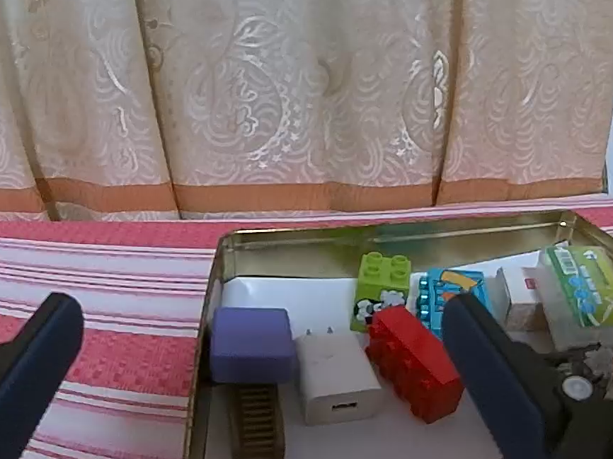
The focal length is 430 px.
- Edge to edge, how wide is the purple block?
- Roughly 1.5 in.
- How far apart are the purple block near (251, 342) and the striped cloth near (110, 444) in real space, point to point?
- Around 3.6 in, point to point.
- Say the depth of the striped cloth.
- Depth: 7.0 in.
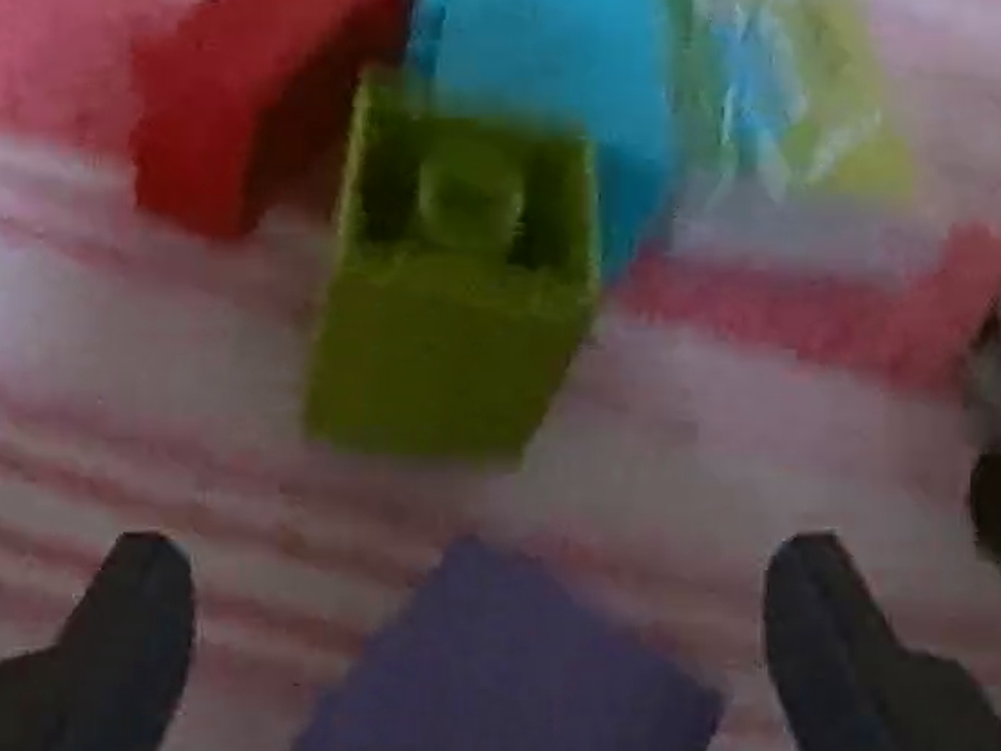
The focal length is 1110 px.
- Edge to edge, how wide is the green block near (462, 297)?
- Roughly 1.2 in.
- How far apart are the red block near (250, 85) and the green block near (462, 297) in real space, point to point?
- Around 1.9 in, point to point.
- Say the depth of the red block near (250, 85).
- Depth: 5.9 in.
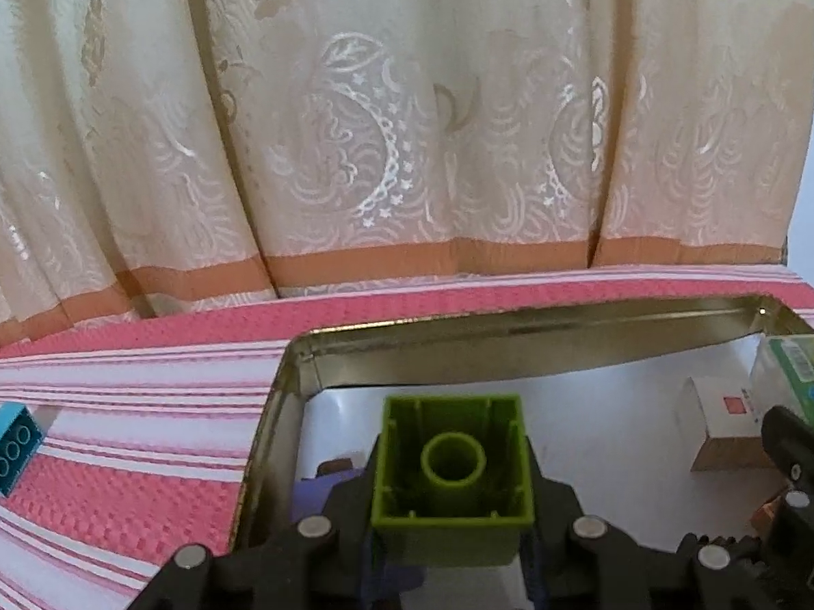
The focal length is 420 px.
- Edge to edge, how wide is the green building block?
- Roughly 1.3 in.
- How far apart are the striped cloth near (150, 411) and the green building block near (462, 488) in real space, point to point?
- Around 9.5 in, point to point.
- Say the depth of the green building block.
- Depth: 3.3 in.
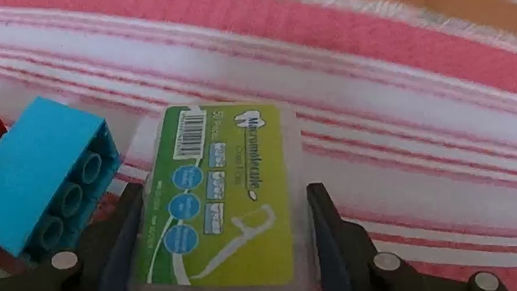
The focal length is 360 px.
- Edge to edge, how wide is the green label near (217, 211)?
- Roughly 1.7 in.
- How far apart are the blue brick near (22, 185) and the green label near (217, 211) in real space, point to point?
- Around 2.8 in, point to point.
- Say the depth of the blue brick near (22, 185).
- Depth: 4.4 in.
